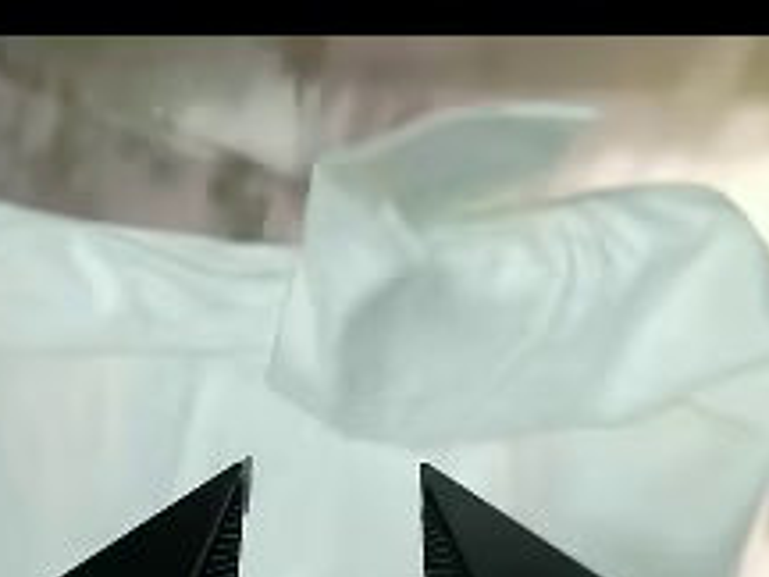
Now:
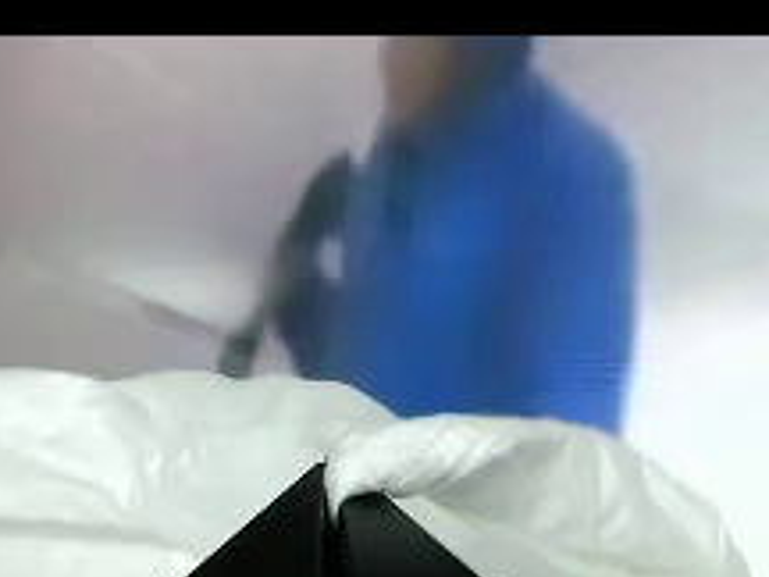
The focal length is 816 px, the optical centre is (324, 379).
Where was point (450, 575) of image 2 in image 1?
on the gripper
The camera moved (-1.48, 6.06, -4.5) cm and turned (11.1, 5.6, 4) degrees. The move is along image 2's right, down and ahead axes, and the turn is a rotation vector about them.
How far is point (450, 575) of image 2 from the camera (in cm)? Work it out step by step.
Match in image 1: it moves with the camera, so can't triangulate
Depth ≈ 14.4 cm
